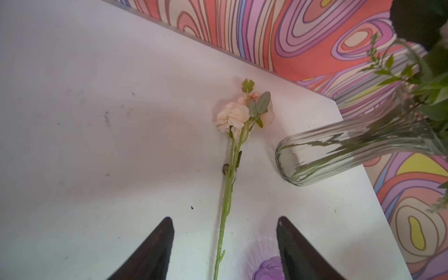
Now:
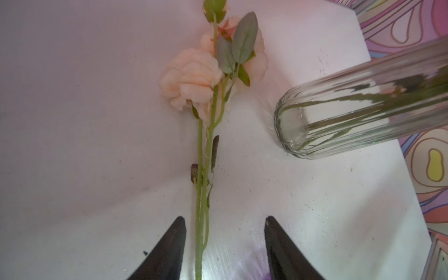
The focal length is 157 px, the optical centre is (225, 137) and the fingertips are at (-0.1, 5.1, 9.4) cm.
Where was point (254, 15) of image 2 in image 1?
[269, 93]
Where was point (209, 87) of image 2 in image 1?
[242, 122]
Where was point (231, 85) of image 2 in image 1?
[252, 124]
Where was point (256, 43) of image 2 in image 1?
[268, 106]
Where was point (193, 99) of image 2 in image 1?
[234, 125]
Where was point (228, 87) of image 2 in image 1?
[251, 125]
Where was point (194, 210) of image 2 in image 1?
[223, 191]
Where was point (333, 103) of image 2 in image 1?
[316, 145]
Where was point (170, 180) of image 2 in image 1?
[211, 170]
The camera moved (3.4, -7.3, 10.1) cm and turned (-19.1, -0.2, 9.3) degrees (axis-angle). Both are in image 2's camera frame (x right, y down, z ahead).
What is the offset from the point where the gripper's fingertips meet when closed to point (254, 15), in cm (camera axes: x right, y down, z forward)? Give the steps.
In image 1: (269, 93)
Lens distortion: small
With the camera's turn undone = (269, 93) rotated by (19.1, 0.2, -9.3) degrees = (264, 20)
Disparity in x = 264 - 254 = 10 px
Pixels from centre = 264 - 225 = 39 px
Depth = (focal length * move right - pixels from centre * move ahead) / disparity = (157 * 3.4 - 39 * 10.1) / 10 = (533.8 - 393.9) / 10 = 139.9 / 10 = 14.0 cm
Right of the camera: about 2.6 cm
Down from the camera: about -10.2 cm
From the fingertips = (right, down, depth) - fingertips = (2.6, -10.2, 14.0) - (-0.1, 5.1, 9.4) = (2.7, -15.3, 4.6) cm
Would closing now pinch that exact spot? no
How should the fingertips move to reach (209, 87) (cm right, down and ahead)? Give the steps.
In image 1: (242, 122)
Lens distortion: small
With the camera's turn undone = (242, 122) rotated by (19.1, 0.2, -9.3) degrees = (237, 62)
Disparity in x = 237 - 209 = 28 px
Pixels from centre = 237 - 225 = 12 px
Depth = (focal length * move right - pixels from centre * move ahead) / disparity = (157 * 3.4 - 12 * 10.1) / 28 = (533.8 - 121.2) / 28 = 412.6 / 28 = 14.7 cm
Right of the camera: about -1.5 cm
Down from the camera: about -4.4 cm
From the fingertips = (right, down, depth) - fingertips = (-1.5, -4.4, 14.7) - (-0.1, 5.1, 9.4) = (-1.4, -9.5, 5.3) cm
Would closing now pinch that exact spot? no
